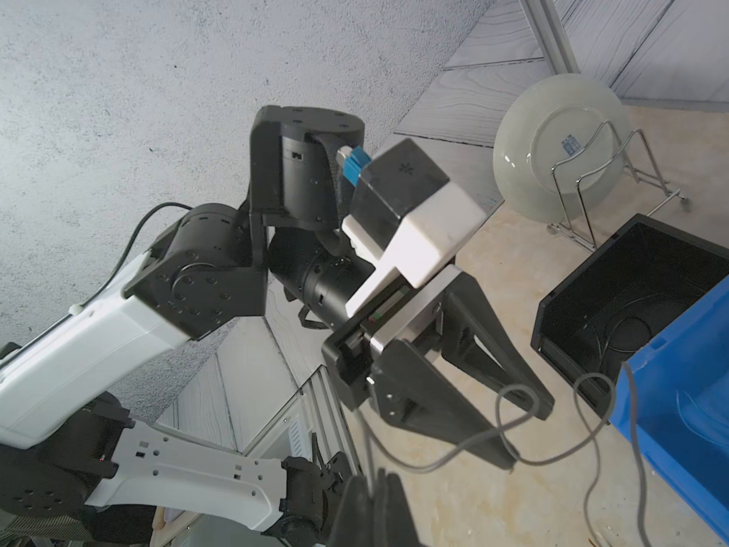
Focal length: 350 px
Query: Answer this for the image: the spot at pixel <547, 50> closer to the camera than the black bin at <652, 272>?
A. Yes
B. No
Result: B. No
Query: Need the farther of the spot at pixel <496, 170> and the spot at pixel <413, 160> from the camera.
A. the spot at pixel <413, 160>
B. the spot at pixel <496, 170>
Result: B. the spot at pixel <496, 170>
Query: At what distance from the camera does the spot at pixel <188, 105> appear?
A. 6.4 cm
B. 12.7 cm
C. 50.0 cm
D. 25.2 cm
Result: C. 50.0 cm
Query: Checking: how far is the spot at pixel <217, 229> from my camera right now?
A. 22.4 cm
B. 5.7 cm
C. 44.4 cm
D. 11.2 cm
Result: A. 22.4 cm
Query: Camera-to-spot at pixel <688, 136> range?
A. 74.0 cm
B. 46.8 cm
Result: B. 46.8 cm
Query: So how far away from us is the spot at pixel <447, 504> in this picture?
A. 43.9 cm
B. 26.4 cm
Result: A. 43.9 cm
